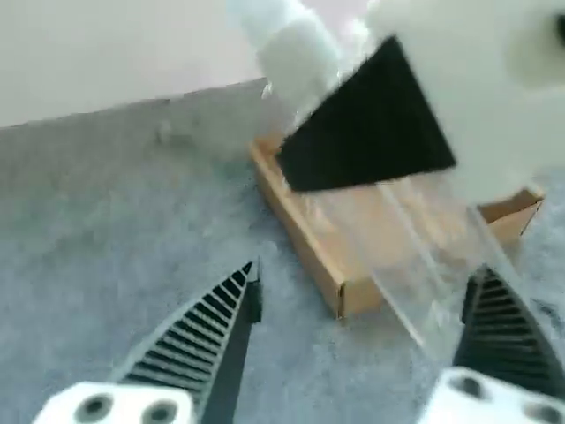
Can you tell how far the point at (179, 403) is from the camera?
a) 12 centimetres
b) 7 centimetres
b

Distance of the point at (15, 345) from camera < 60 centimetres?
a) Yes
b) No
a

distance from camera to the point at (197, 200)?
a) 16 centimetres
b) 33 centimetres
c) 48 centimetres
d) 23 centimetres
b

Okay, the point at (89, 374) versus the point at (537, 407): which one's closer to the camera?
a) the point at (537, 407)
b) the point at (89, 374)
a

